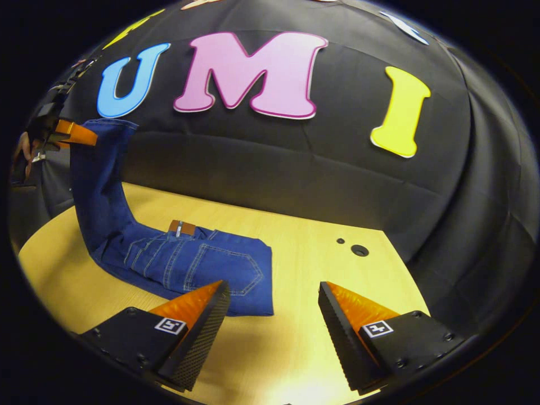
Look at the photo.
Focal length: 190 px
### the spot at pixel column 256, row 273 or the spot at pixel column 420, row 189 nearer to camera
the spot at pixel column 256, row 273

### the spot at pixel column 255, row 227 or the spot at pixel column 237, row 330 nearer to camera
the spot at pixel column 237, row 330

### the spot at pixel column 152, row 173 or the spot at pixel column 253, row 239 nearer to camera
the spot at pixel column 253, row 239

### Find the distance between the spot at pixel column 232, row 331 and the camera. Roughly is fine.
roughly 20 centimetres

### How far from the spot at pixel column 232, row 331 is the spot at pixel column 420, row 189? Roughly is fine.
roughly 63 centimetres

